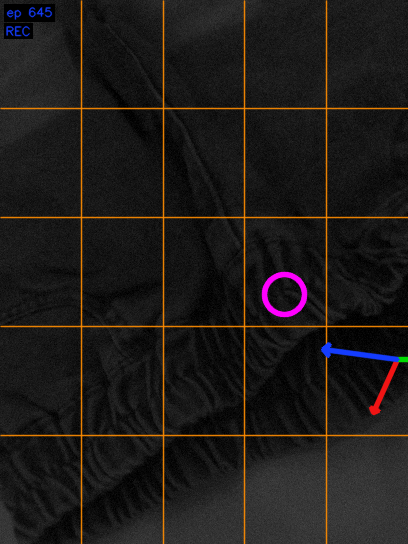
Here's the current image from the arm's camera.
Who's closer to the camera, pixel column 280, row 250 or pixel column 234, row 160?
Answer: Pixel column 280, row 250 is closest.
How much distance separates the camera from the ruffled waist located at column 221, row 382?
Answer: 20.0 cm or so.
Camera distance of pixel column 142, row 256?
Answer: Approximately 24.8 cm.
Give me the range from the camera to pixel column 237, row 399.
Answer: 19.8 cm, roughly.
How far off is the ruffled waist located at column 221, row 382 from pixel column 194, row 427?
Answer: My estimate is 2.1 cm.
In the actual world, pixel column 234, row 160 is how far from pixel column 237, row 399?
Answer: 11.4 cm or so.
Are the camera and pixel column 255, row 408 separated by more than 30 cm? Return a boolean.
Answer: False
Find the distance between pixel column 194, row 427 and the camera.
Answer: It's 20.2 cm away.
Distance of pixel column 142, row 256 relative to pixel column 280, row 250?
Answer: 7.1 cm
